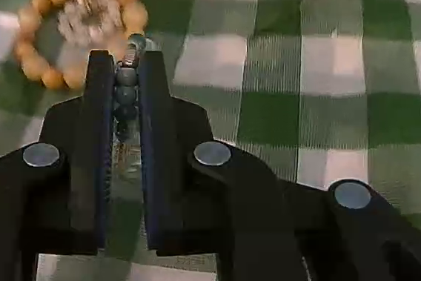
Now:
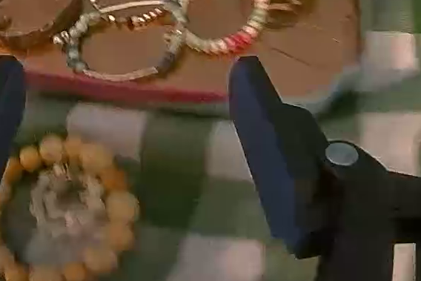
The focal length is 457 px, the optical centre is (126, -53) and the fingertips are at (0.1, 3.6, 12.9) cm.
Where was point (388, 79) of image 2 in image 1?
out of view
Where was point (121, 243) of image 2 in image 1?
[136, 39]
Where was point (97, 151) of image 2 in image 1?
out of view
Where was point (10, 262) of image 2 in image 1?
[46, 67]
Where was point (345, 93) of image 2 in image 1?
out of view
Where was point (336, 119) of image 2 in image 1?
out of view
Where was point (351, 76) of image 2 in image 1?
out of view
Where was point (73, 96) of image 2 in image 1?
out of view
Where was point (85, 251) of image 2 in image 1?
[108, 46]
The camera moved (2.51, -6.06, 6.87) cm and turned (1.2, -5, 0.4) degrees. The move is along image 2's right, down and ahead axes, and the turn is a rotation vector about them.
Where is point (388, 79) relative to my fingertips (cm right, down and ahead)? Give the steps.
Match in image 1: out of view, so can't triangulate
Estimated depth ≈ 16.8 cm
Right of the camera ≈ 11.3 cm
Down from the camera ≈ 5.7 cm
Offset = (right, down, depth) − fingertips = (11.3, 5.7, 16.8) − (0.1, 3.6, 12.9) = (11.2, 2.1, 3.9) cm
Between the fingers? no
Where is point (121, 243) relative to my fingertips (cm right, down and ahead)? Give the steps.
Match in image 1: (136, 39)
Lens distortion: too large to triangulate
Estimated depth ≈ 14.2 cm
Right of the camera ≈ -0.2 cm
Down from the camera ≈ 10.9 cm
Offset = (right, down, depth) − fingertips = (-0.2, 10.9, 14.2) − (0.1, 3.6, 12.9) = (-0.3, 7.3, 1.3) cm
Between the fingers? no
